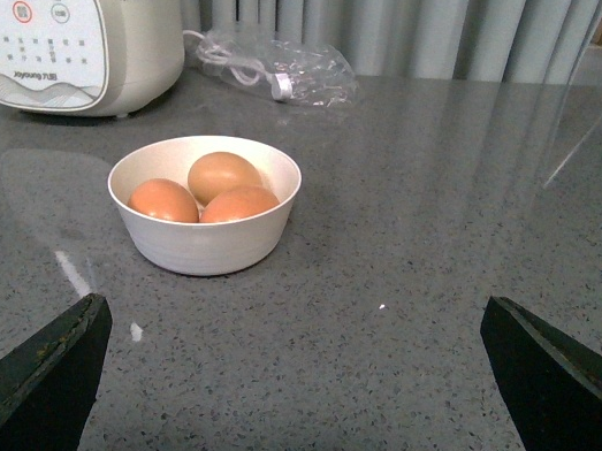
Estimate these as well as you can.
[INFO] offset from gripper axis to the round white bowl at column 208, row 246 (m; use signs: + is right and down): [-0.031, 0.074]
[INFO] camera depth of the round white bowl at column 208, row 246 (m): 0.248
